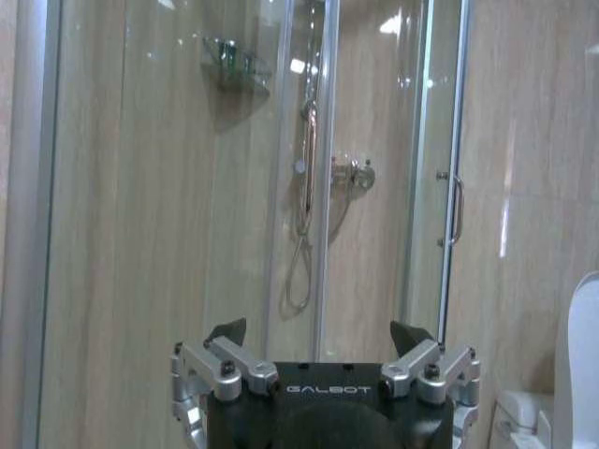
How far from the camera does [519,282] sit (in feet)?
4.121

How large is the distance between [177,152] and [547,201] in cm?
142.6

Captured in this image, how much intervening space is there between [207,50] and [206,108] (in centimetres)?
15.0

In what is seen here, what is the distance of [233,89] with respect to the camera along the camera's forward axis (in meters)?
1.241

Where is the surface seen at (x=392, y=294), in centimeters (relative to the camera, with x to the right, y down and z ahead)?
(36.3, 22.0, 124.9)

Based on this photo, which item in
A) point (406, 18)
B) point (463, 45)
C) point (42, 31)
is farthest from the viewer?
point (406, 18)

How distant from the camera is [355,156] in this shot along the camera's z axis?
125.9 cm

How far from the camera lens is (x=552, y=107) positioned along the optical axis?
124.8 centimetres

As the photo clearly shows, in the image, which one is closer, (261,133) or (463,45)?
(463,45)

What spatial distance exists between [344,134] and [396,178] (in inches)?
9.91

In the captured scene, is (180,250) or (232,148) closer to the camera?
(180,250)

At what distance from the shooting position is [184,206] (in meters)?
1.005

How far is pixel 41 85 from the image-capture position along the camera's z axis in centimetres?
43.7

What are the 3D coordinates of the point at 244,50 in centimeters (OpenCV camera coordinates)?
(-23.1, -50.2, 119.5)

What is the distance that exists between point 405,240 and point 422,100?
439 mm

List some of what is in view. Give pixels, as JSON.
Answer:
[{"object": "shower hose", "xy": [301, 235]}]

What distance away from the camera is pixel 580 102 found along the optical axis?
124.7 centimetres

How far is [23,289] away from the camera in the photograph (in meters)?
0.428
